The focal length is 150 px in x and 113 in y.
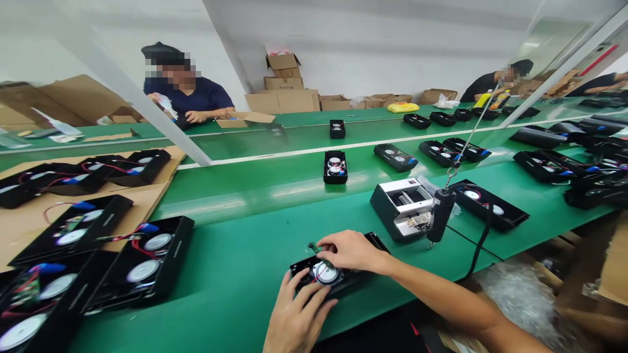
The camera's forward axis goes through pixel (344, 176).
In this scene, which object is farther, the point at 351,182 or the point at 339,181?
the point at 351,182

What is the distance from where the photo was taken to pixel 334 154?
0.731 meters

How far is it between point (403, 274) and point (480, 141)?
1318 mm

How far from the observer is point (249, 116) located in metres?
1.094

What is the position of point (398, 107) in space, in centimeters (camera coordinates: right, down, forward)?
(48.0, -81.1, 137.2)

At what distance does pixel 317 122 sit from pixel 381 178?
74.3 cm

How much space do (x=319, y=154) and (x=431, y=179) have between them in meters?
0.613

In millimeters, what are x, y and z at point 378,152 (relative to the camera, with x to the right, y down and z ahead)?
(171, -162, 786)

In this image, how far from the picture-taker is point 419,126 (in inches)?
45.56

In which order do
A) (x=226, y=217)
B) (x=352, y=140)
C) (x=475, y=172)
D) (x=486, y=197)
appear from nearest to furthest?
(x=226, y=217)
(x=486, y=197)
(x=475, y=172)
(x=352, y=140)

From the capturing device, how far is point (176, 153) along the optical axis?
30.47 inches

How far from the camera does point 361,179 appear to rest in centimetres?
70.2

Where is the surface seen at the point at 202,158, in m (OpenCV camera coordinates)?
(-0.647, -0.108, 0.698)

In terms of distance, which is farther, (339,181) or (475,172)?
(475,172)

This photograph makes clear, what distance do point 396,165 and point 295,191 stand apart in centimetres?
48.6

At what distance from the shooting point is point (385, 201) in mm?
427

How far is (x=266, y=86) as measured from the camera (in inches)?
82.41

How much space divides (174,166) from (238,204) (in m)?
0.465

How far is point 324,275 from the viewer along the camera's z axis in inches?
13.79

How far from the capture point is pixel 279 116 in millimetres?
1212

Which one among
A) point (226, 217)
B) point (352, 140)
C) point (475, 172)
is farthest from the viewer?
point (352, 140)

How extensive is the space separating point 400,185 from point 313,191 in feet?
1.107
